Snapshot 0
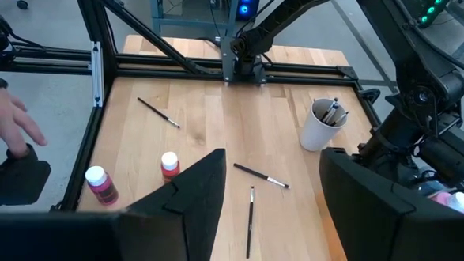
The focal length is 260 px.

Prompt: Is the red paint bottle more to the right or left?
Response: left

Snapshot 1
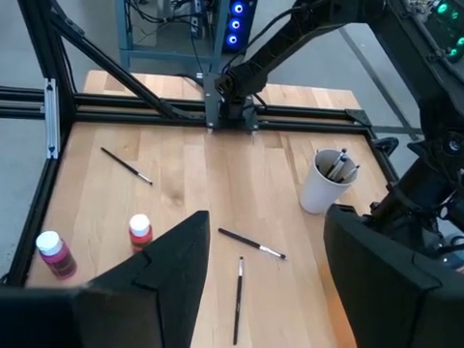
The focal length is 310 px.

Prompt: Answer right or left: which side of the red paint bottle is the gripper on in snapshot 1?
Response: right

